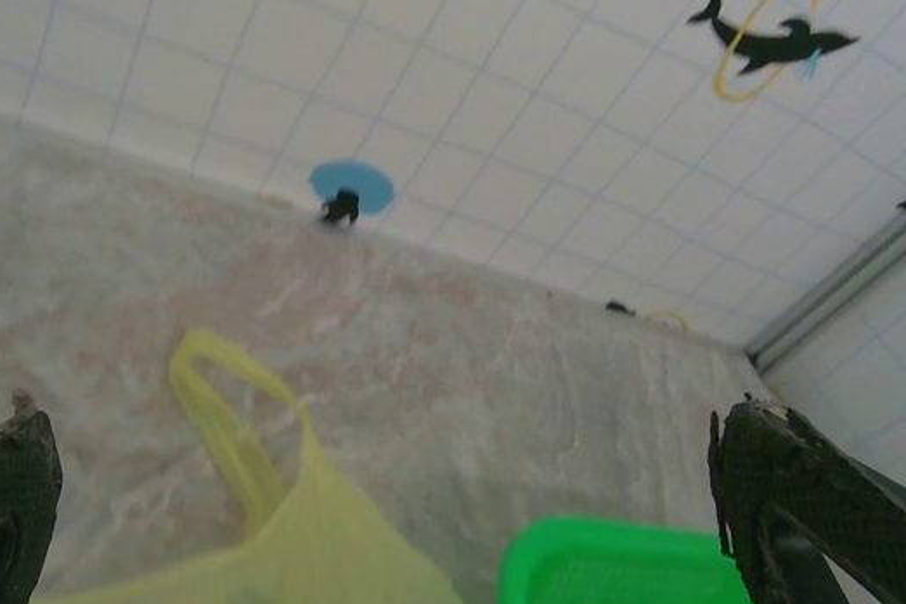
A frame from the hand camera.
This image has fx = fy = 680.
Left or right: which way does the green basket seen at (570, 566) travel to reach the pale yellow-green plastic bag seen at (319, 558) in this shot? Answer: Left
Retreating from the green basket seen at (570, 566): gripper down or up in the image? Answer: Up
